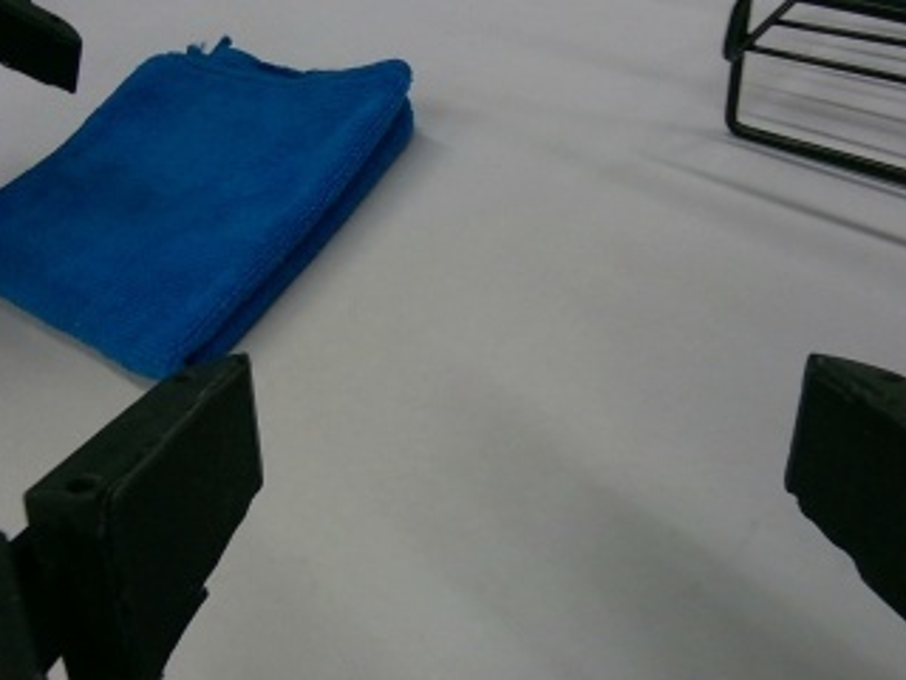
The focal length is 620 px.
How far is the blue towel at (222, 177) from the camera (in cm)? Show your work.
Real size: about 16.1 cm
Edge pixels: (42, 320), (365, 65)
Size in the image = sqrt((365 - 42)^2 + (320 - 65)^2) = 412 px
Depth = focal length * real size / size in the image = 620 * 16.1 / 412 = 24.2 cm
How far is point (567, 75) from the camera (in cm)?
26.9
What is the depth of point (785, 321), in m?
0.17
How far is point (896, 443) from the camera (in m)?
0.07
